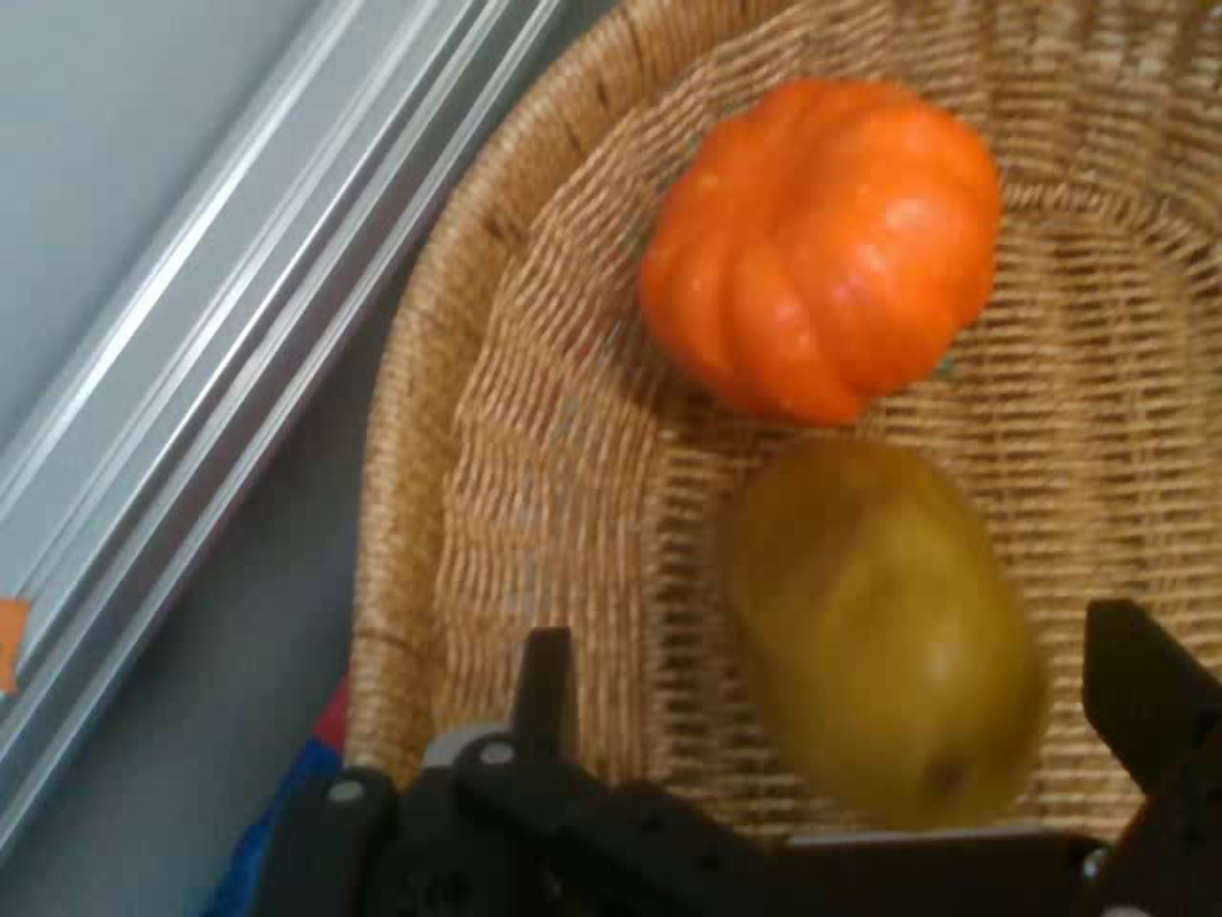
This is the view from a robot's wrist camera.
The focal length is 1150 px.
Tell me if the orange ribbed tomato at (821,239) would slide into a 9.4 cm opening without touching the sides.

Yep

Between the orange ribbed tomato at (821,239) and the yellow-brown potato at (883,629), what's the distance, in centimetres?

8.1 cm

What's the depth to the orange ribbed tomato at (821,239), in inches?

9.5 in

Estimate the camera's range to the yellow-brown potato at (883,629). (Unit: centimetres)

23.0 cm

